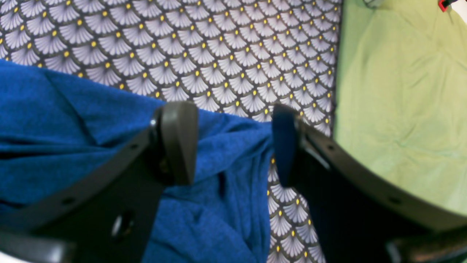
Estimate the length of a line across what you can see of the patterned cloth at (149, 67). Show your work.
True size ≈ 36.6 cm
Edges: (47, 67), (335, 67)
Apparent size = 335 - 47 = 288 px
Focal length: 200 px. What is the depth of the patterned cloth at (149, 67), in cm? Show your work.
Depth = focal length · true size / apparent size = 200 · 36.6 / 288 = 25.4 cm
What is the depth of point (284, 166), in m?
0.098
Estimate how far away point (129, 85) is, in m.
0.220
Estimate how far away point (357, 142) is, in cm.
29.4
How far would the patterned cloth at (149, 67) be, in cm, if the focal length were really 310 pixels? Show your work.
Depth = focal length · true size / apparent size = 310 · 36.6 / 288 = 39.4 cm
